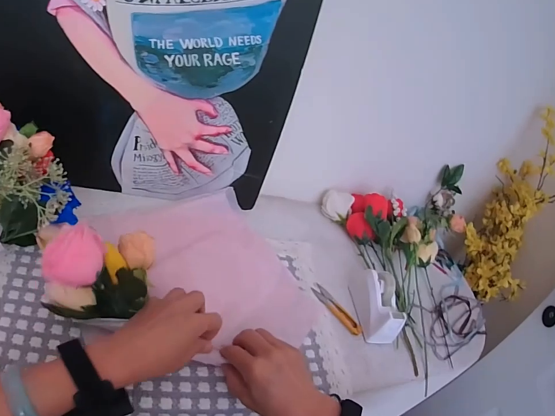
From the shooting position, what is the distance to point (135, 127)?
473 mm

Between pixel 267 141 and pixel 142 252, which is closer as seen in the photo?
pixel 142 252

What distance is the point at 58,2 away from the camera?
13.29 inches

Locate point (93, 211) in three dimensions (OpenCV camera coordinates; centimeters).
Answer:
(-27.7, 0.5, 48.7)

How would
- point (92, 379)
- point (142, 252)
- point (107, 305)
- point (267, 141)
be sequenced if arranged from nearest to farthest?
point (92, 379)
point (107, 305)
point (142, 252)
point (267, 141)

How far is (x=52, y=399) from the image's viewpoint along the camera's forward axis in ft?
0.652

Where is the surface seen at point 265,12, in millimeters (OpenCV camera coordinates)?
(1, -268, 440)

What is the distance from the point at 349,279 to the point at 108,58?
1.637 ft

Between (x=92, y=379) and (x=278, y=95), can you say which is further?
(x=278, y=95)

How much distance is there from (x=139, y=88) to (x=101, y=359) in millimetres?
361

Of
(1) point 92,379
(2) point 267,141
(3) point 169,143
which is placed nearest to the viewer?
(1) point 92,379

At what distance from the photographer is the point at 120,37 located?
0.395 metres

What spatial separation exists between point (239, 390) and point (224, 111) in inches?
14.70

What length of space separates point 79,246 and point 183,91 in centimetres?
28.1

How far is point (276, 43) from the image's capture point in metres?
0.467

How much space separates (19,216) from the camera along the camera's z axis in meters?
0.320

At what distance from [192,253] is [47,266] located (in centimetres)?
22.7

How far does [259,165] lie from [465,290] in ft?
1.811

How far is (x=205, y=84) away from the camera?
47.2cm

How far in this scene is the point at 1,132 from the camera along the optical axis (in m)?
0.263

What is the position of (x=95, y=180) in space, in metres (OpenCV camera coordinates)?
(-0.280, -0.046, 0.498)

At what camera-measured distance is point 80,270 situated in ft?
0.876
